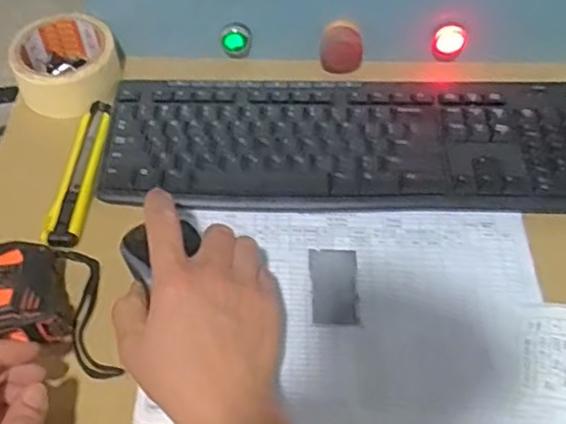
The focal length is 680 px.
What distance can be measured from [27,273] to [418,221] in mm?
310

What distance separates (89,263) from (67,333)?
5.8cm

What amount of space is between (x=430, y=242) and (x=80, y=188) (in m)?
0.29

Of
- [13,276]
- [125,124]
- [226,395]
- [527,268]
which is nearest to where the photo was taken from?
[226,395]

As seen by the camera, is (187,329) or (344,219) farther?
(344,219)

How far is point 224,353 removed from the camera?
39.9cm

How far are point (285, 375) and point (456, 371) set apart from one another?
4.65 inches

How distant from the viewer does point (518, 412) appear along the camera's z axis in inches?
18.64

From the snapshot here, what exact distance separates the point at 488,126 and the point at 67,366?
0.40 meters

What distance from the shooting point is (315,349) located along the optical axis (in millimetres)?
502

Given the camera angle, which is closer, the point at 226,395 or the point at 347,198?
the point at 226,395

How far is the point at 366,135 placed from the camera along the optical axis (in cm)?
59.6

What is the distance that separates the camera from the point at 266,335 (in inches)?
16.40

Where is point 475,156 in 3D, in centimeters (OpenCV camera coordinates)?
(15.9, -4.6, 58.9)

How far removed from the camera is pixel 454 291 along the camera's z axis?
0.53 m

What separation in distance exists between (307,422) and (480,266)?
7.28 inches

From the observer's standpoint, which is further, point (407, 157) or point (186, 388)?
point (407, 157)

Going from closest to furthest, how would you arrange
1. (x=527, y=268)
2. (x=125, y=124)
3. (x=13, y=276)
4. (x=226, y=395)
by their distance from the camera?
(x=226, y=395) → (x=13, y=276) → (x=527, y=268) → (x=125, y=124)

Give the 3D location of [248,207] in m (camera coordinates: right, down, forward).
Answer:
(-0.029, -0.004, 0.562)

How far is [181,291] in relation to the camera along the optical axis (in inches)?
16.22

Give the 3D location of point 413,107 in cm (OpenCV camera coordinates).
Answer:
(11.3, -9.2, 61.6)

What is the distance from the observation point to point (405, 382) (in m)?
0.49

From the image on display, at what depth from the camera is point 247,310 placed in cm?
41.8
